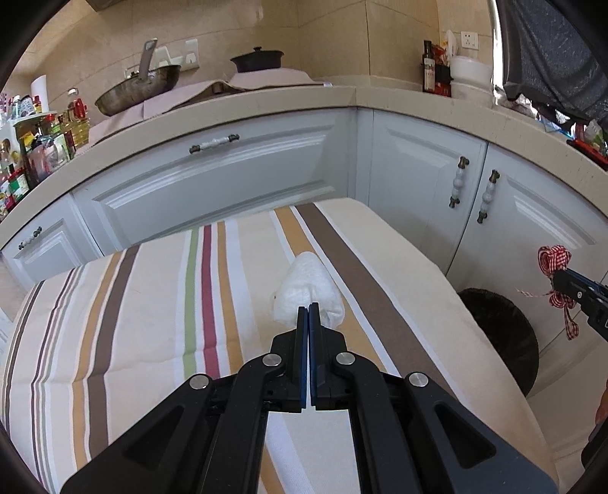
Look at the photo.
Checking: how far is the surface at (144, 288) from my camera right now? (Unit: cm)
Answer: The surface at (144, 288) sits about 23.4 centimetres away.
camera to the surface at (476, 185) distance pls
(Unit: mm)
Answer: Estimated at 372 millimetres.
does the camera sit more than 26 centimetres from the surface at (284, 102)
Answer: yes
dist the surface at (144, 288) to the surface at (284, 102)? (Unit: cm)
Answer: About 49.6 centimetres.
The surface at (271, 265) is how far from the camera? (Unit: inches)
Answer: Approximately 10.0 inches.
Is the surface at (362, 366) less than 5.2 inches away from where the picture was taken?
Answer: yes
